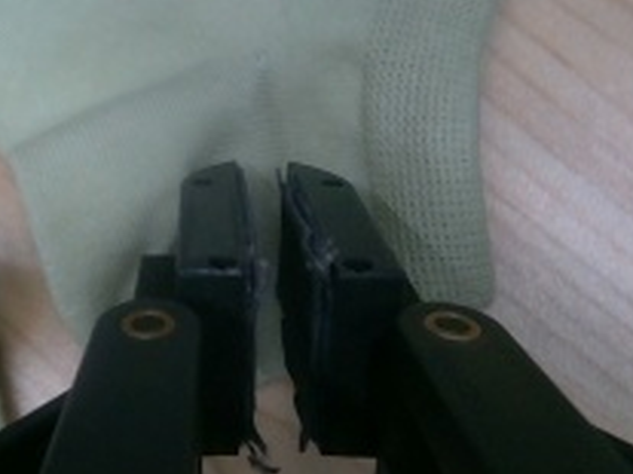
Query: How far away does pixel (616, 148) sit from the point where this was shot, in mm? A rough figure will do. Digits only.
Result: 125
Query: So how far away from us is pixel (246, 325) in this picture, in mm? A rough figure will do. Digits only.
Result: 77
Query: How far is pixel (344, 151) from where the picture was taken, in mm? A rough figure will do. Digits only.
Result: 99
Query: Judging from the image, how far is pixel (432, 10) from pixel (616, 148), in mm? A rough figure will do. Digits only.
Result: 45
Query: whats closer to the camera pixel (310, 224) or pixel (591, 41)
Result: pixel (310, 224)
Query: From this vantage point, how far off is pixel (432, 10), in mm? A rough figure will do. Digits only.
Result: 101
Query: I'd like to know the distance between pixel (310, 224) and pixel (246, 325). Use mm. A rough figure will do. Digits only.
Result: 16
